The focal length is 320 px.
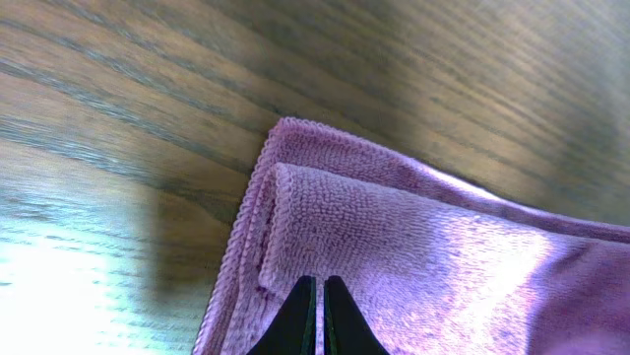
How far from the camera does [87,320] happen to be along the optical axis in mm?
97

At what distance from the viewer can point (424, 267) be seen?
0.433 feet

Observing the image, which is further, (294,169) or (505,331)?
(505,331)

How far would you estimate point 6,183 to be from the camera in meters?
0.087

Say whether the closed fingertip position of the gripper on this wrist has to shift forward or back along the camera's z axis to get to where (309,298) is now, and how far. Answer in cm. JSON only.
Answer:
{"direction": "back", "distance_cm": 1.8}

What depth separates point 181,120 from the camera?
0.103 m

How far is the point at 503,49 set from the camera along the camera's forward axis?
0.154m

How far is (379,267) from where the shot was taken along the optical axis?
0.411 ft

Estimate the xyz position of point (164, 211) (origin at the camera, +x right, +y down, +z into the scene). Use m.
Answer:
(-0.049, 0.011, 0.103)

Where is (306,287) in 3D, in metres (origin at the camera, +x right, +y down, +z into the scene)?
(-0.003, 0.029, 0.083)

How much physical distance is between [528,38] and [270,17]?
0.436ft

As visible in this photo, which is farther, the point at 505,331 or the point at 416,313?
the point at 505,331

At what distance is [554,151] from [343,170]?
0.131 meters

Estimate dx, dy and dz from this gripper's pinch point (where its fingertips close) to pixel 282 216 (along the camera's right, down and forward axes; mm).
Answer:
(-11, -21, 15)

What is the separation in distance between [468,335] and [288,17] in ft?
0.521

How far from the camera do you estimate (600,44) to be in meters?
0.182

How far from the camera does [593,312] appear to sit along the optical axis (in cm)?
16.9

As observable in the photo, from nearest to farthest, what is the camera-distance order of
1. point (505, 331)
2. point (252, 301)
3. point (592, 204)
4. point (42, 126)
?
point (42, 126) → point (252, 301) → point (505, 331) → point (592, 204)

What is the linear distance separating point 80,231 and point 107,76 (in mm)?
47

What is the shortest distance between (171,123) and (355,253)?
0.258ft

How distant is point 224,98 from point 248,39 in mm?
22

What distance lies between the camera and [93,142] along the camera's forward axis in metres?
0.094

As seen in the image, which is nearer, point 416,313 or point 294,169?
point 294,169

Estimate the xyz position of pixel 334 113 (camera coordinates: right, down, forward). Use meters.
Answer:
(0.006, -0.025, 0.122)

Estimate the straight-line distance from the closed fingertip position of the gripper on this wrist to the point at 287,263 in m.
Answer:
0.020

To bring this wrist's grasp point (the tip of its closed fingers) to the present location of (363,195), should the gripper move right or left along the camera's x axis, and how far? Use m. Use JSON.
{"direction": "right", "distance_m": 0.018}

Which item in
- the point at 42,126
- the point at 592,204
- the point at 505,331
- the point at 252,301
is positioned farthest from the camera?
the point at 592,204
